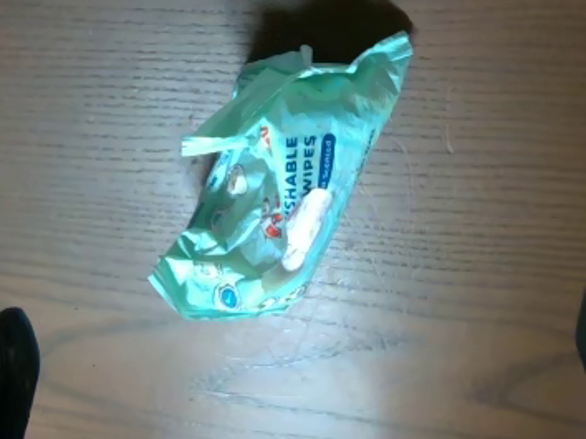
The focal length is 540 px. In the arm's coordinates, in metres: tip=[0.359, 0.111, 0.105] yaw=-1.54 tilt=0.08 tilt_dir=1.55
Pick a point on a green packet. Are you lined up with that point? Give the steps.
Green packet: at (297, 128)
Going straight down, the gripper lands at: (310, 165)
Offset right in the image ≈ -0.005 m
Offset up in the image ≈ 0.011 m
Image right, in the arm's axes = (cos(yaw), sin(yaw)) = (cos(-1.54), sin(-1.54)) = (0.031, -1.000)
Image up, in the arm's axes = (-sin(yaw), cos(yaw)) = (1.000, 0.031)
Move = offset right × image right + offset up × image up = -0.005 × (0.031, -1.000) + 0.011 × (1.000, 0.031) = (0.011, 0.005) m
New position = tip + move = (0.359, 0.111) + (0.011, 0.005) = (0.370, 0.116) m
Length of the move = √(0.011² + 0.005²) = 0.012 m
Lined up (within 0.02 m)? 0.012 < 0.02, so yes
